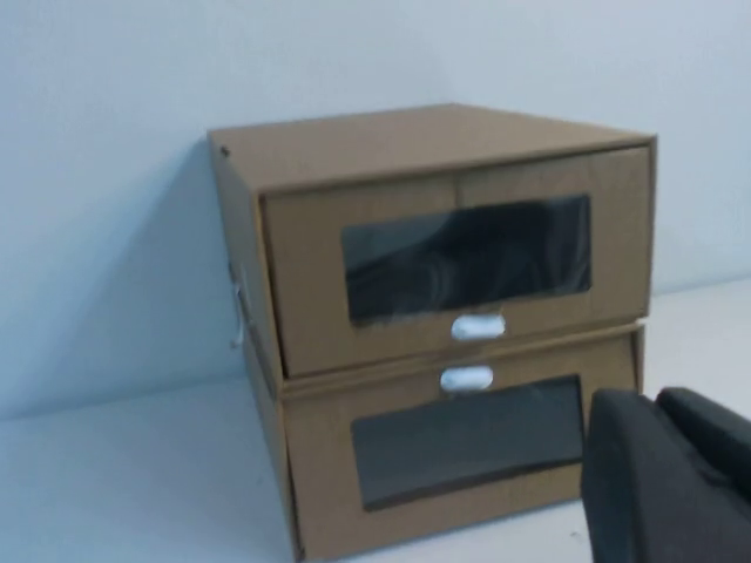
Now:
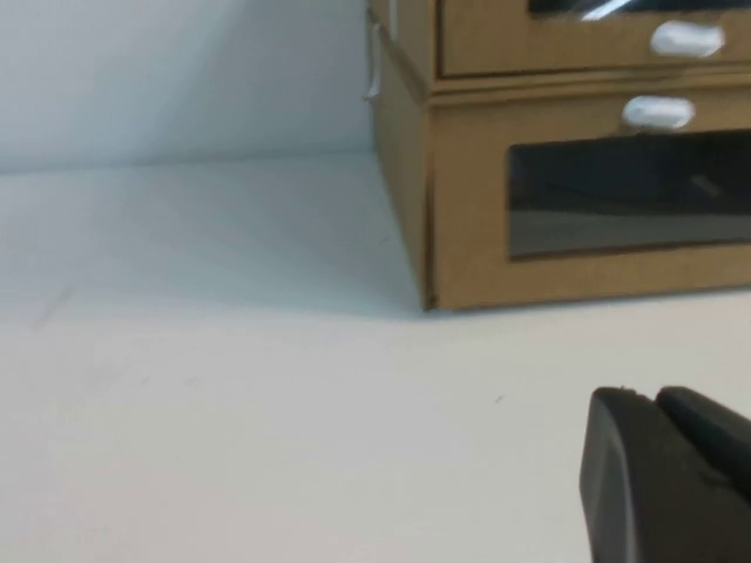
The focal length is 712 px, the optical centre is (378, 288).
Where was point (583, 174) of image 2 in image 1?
[417, 431]
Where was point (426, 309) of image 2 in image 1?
[298, 558]
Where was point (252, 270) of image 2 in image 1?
[135, 535]
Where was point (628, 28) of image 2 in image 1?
[433, 325]
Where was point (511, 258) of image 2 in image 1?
[366, 507]
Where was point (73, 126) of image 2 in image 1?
out of view
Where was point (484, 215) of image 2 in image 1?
[339, 477]
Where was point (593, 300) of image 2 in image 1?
[442, 531]
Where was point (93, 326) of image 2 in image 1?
out of view
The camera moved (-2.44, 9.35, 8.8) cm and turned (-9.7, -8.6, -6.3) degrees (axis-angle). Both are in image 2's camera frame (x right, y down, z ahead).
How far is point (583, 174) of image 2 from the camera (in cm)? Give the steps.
Match in image 1: (417, 431)
Lens distortion: small
With the camera's turn undone = (417, 431) rotated by (9.7, 8.6, 6.3) degrees = (515, 319)
Parallax in y = 319 - 174 = 145 px
Pixels from centre = 319 - 288 = 31 px
Depth = (focal length * move down - pixels from centre * move ahead) / parallax = (712 * 9.35 - 31 * 8.8) / 145 = (6657.2 - 272.8) / 145 = 6384.4 / 145 = 44.0 cm
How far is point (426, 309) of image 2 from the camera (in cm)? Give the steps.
Match in image 1: (298, 558)
Lens distortion: small
With the camera's turn undone = (298, 558) rotated by (9.7, 8.6, 6.3) degrees = (385, 422)
Parallax in y = 422 - 309 = 113 px
Pixels from centre = 422 - 288 = 134 px
Depth = (focal length * move down - pixels from centre * move ahead) / parallax = (712 * 9.35 - 134 * 8.8) / 113 = (6657.2 - 1179.2) / 113 = 5478 / 113 = 48.5 cm
